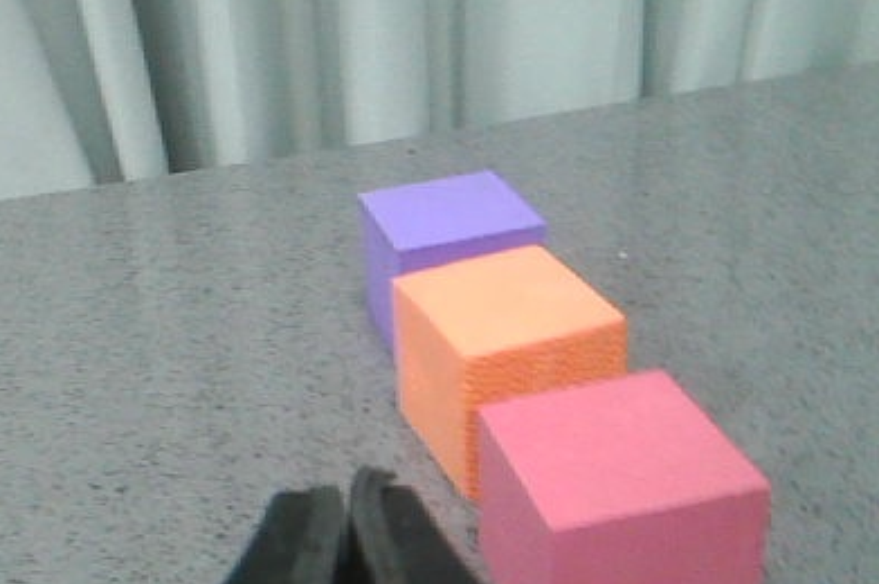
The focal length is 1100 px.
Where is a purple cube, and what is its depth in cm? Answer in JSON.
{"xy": [421, 225], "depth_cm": 43.9}
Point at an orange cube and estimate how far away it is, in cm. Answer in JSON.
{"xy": [497, 326], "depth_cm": 36.4}
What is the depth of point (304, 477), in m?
0.399
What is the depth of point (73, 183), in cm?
66.9
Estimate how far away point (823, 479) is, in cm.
37.0
